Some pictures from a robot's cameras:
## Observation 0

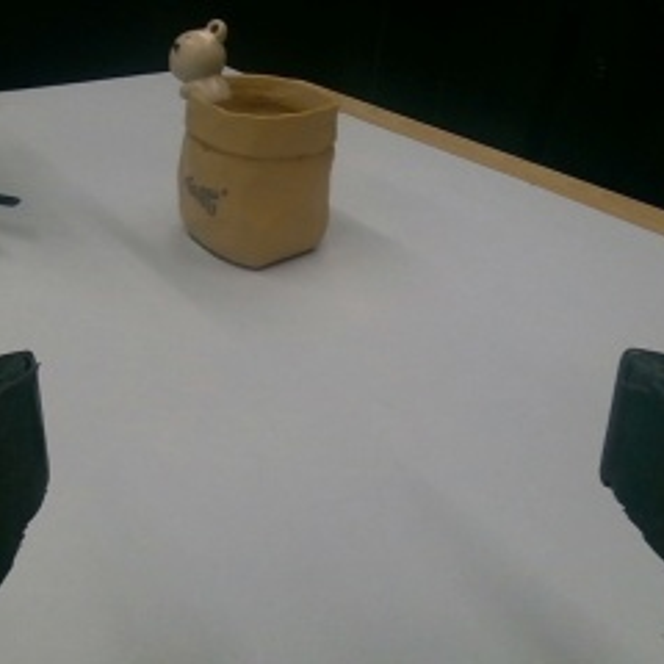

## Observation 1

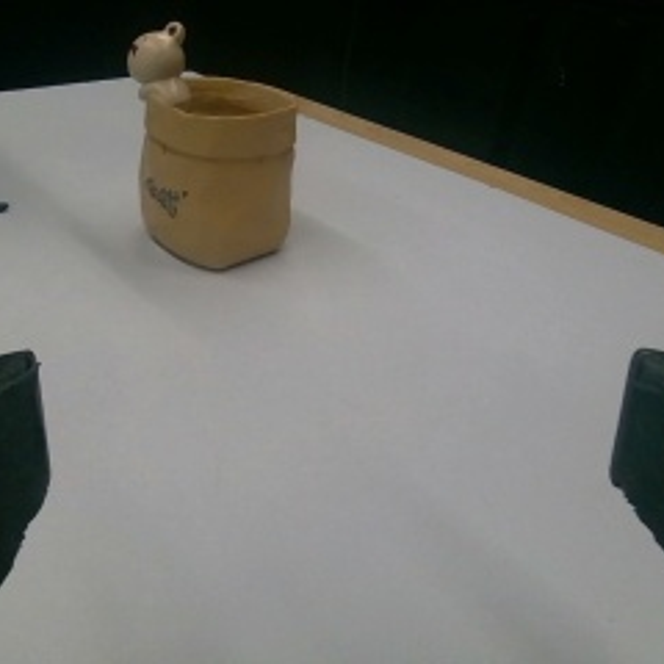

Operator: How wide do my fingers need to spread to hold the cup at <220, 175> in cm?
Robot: 7.4
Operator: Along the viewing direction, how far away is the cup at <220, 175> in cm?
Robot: 27.9
